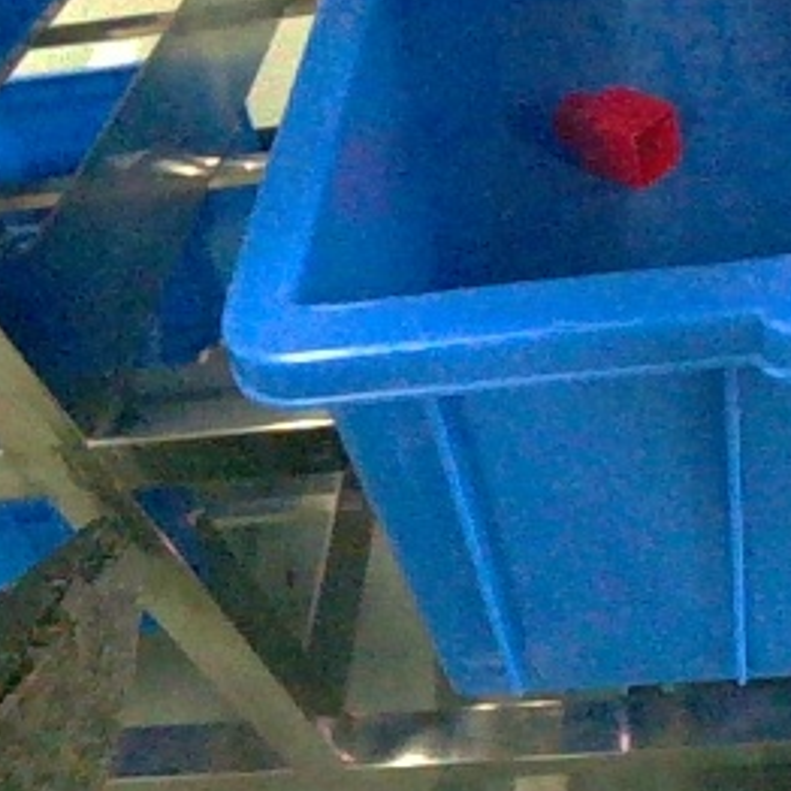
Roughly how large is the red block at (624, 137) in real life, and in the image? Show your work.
Real span ≈ 6.3 cm
Edges: (554, 137), (680, 137)
Span in pixels = 680 - 554 = 126 px
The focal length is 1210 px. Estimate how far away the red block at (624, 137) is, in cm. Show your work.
Distance from the camera = focal length · real span / span in pixels = 1210 · 6.3 / 126 = 60.5 cm
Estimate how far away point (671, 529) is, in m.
0.30
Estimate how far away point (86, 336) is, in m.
0.52
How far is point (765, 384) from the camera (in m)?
0.26
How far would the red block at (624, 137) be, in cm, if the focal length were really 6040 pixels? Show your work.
Distance from the camera = focal length · real span / span in pixels = 6040 · 6.3 / 126 = 302.0 cm
